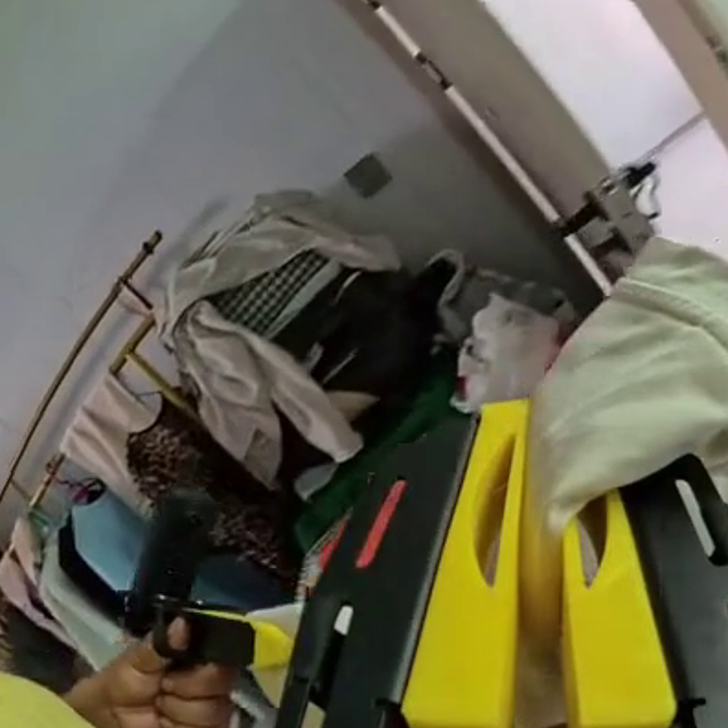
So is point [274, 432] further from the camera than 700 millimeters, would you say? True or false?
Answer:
true
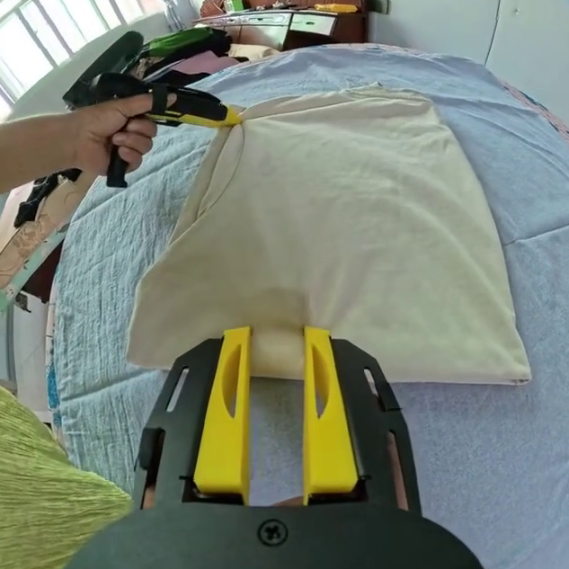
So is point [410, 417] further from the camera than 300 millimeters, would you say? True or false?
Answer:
false
